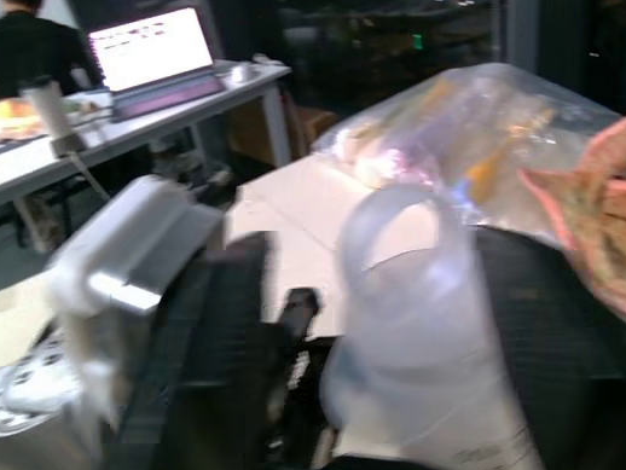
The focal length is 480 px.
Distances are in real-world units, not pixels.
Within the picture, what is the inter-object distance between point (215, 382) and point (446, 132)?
1.876ft

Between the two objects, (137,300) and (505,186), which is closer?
(137,300)

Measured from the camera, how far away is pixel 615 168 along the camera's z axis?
0.456 meters

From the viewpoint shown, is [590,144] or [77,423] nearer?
[77,423]

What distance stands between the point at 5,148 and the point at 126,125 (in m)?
0.327

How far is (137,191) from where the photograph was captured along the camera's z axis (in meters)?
0.122

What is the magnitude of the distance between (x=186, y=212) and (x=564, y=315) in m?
0.090

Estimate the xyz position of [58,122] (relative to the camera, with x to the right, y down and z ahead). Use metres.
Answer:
(-0.628, -0.278, 1.171)

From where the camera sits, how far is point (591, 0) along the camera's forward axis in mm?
949

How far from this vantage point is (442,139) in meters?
0.575

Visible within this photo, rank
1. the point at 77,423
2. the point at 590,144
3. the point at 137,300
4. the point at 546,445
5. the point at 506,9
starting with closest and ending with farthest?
the point at 546,445 < the point at 137,300 < the point at 77,423 < the point at 590,144 < the point at 506,9

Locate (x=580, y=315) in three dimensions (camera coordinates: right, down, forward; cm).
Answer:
(4.0, 1.2, 7.0)

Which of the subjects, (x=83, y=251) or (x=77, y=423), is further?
(x=77, y=423)

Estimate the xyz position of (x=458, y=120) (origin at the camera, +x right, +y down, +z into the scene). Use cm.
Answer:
(18.8, -14.8, 60.7)

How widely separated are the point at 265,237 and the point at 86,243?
0.046 m

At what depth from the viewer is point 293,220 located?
597 millimetres

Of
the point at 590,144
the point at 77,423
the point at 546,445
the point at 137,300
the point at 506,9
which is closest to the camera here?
the point at 546,445

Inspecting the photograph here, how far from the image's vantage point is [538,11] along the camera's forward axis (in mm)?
921

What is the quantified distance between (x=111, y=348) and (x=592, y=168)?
495mm

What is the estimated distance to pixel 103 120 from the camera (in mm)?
1318

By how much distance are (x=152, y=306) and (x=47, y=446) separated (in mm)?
102

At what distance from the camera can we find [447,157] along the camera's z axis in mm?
551

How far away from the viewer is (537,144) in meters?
0.558
